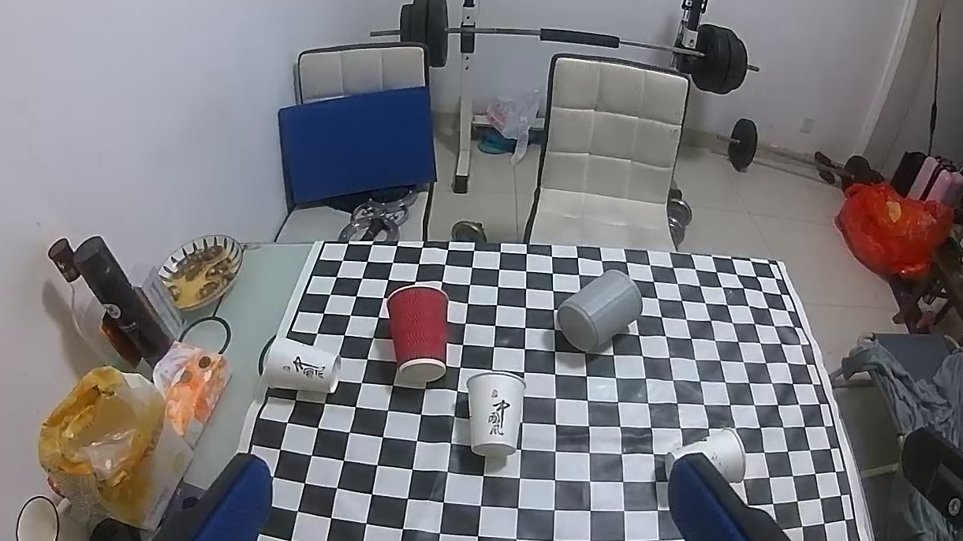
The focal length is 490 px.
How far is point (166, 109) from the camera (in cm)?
74.5
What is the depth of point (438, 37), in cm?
180.4
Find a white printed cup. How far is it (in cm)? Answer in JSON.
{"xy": [496, 415], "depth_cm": 57.3}
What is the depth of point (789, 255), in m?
1.927
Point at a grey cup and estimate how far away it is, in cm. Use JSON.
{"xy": [600, 310], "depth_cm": 65.6}
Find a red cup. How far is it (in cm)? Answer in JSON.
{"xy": [417, 333], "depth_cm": 64.2}
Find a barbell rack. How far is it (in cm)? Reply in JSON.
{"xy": [567, 38], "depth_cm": 179.9}
